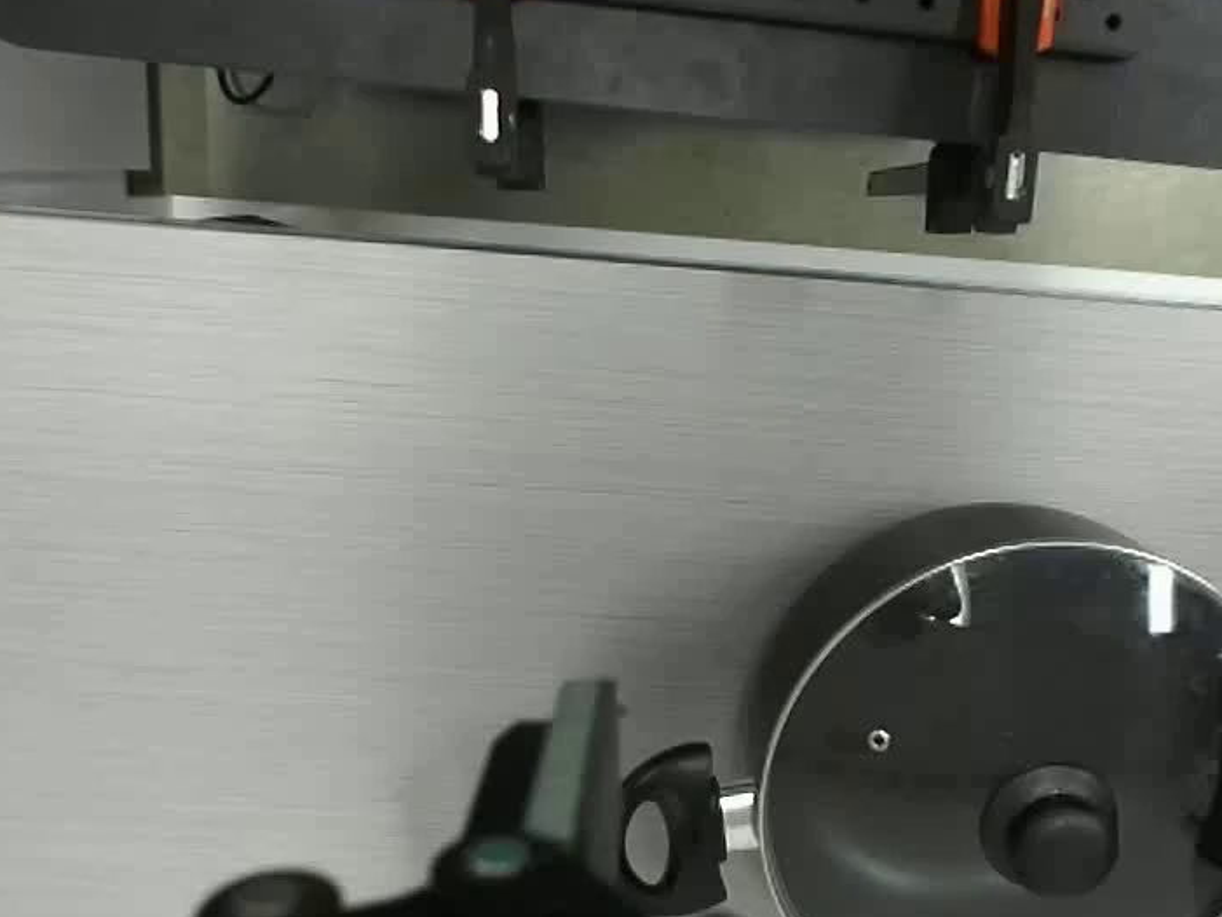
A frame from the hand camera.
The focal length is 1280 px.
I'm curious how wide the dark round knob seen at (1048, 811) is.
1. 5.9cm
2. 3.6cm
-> 1. 5.9cm
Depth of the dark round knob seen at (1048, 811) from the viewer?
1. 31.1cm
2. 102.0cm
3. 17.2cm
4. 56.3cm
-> 4. 56.3cm
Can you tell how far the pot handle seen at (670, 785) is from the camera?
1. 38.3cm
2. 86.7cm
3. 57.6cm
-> 3. 57.6cm
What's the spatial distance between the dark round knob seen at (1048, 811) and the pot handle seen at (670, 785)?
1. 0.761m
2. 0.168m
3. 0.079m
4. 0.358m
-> 2. 0.168m
